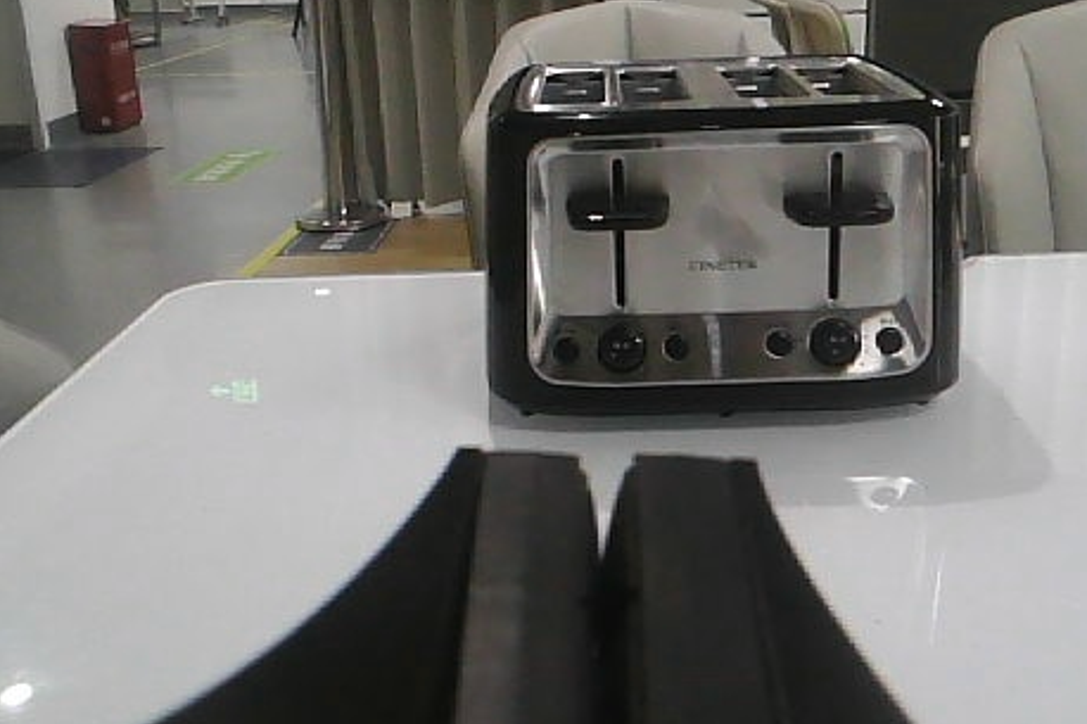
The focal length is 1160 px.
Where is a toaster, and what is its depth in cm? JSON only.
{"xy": [725, 236], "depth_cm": 62.0}
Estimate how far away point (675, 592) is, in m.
0.09
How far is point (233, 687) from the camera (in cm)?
7.5
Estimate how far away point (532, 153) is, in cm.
60.9
